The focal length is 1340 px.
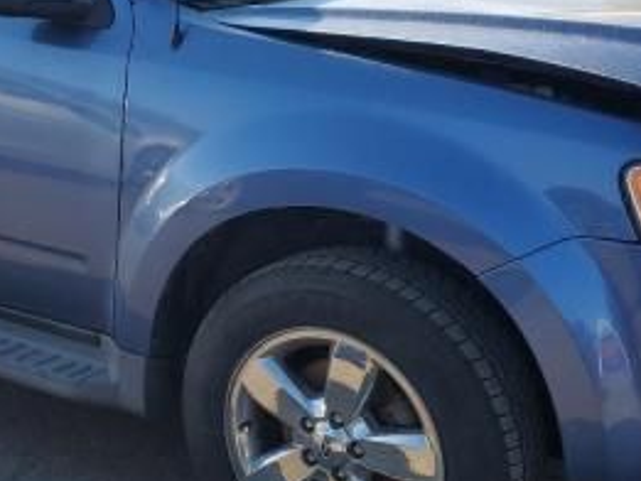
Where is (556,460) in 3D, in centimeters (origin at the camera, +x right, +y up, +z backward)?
(54, -50, -317)

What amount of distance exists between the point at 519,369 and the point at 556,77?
0.61m

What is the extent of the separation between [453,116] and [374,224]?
33 centimetres

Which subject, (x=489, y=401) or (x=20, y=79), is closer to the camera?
(x=489, y=401)

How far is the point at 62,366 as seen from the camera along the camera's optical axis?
11.1 feet

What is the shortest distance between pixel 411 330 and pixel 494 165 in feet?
1.27

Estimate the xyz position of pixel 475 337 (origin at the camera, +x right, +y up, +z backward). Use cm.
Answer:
(32, -20, -283)

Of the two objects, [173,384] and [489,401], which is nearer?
[489,401]

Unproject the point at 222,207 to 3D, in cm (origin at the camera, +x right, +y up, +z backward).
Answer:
(-22, 8, -304)

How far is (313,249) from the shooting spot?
3.11 meters

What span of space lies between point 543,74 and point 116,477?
171 centimetres

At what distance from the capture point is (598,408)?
108 inches

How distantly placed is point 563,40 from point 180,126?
88 centimetres

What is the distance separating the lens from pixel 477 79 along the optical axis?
9.42ft

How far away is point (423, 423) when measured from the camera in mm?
2903

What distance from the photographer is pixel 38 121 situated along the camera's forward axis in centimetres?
330

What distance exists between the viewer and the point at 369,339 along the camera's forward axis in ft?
9.52

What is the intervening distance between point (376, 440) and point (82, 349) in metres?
0.88

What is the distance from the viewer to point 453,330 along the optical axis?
2831 millimetres

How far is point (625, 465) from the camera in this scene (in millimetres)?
2768
